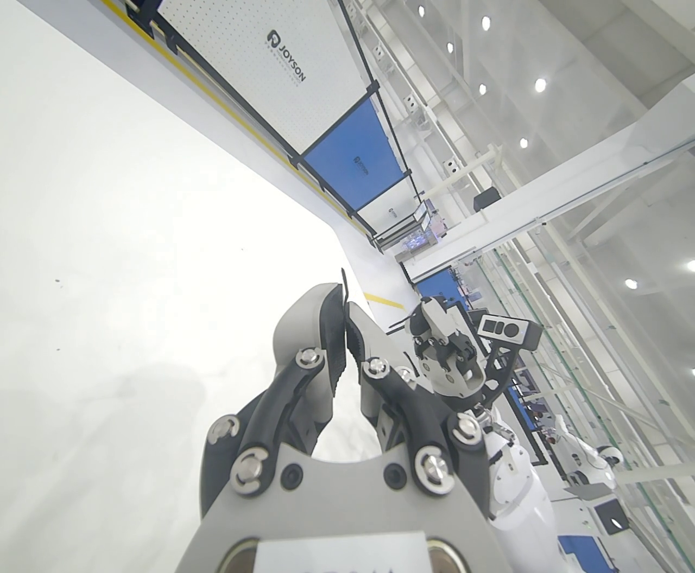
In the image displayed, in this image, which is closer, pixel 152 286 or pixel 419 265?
pixel 152 286

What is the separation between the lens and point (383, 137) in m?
2.29

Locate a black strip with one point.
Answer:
(343, 282)

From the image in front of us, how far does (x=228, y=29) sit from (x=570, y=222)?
4.50 metres

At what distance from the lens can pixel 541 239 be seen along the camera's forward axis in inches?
149.28

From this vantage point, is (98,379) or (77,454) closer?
(77,454)

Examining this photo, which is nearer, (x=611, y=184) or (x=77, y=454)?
(x=77, y=454)

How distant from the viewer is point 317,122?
2.03 m

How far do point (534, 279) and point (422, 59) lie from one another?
169.79 inches

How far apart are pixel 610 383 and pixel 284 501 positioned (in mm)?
5421

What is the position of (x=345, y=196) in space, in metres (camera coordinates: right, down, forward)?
(0.027, -1.225, 2.824)

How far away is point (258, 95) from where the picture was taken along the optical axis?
1.76 meters

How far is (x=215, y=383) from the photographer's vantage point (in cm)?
23.2

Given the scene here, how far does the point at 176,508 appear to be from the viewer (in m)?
0.17

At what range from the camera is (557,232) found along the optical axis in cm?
369.5

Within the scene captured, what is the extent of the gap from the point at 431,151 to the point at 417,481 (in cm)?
531.1

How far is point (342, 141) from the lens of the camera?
223.5 centimetres

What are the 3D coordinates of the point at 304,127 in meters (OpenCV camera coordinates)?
(-0.325, -1.462, 2.043)
